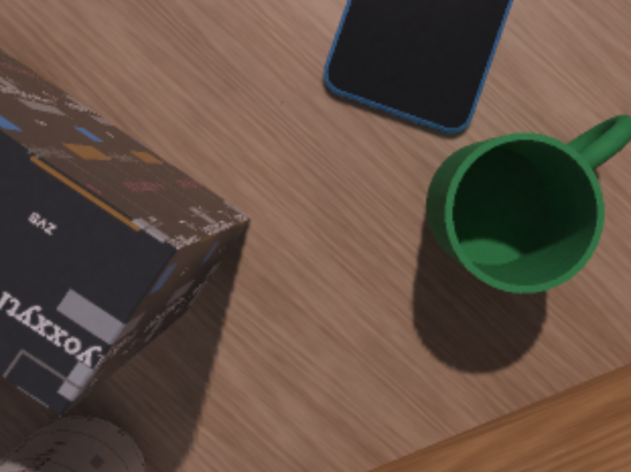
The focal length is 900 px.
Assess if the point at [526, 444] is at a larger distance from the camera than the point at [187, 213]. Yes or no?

Yes.

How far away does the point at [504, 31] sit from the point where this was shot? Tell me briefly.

44.1 cm, roughly.

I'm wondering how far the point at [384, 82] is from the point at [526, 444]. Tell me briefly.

19.0 cm

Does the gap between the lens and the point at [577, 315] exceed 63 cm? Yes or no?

No.

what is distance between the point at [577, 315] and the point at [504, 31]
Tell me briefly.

Roughly 14.9 cm.

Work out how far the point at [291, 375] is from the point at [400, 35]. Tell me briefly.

I'd say 17.7 cm.

